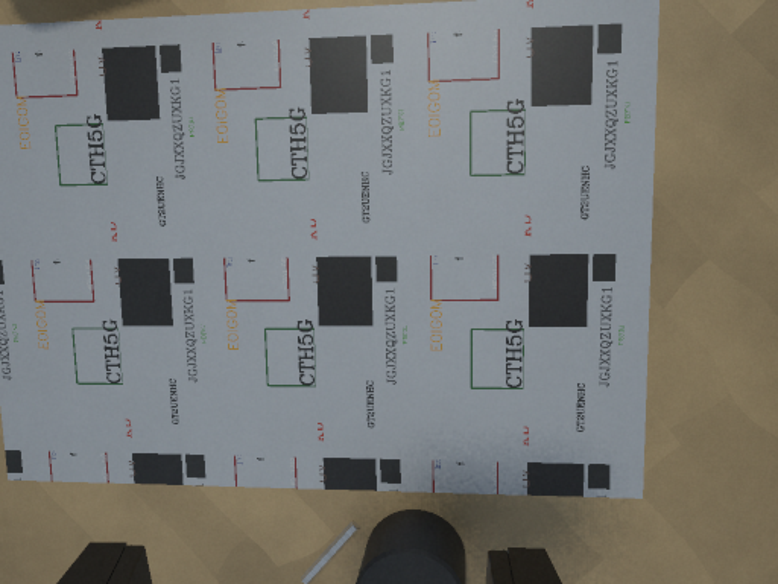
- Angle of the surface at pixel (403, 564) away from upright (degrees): 90
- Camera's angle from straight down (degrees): 10
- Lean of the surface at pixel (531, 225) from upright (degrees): 90
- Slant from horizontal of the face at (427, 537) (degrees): 90
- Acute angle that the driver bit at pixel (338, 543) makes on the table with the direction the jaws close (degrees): 51
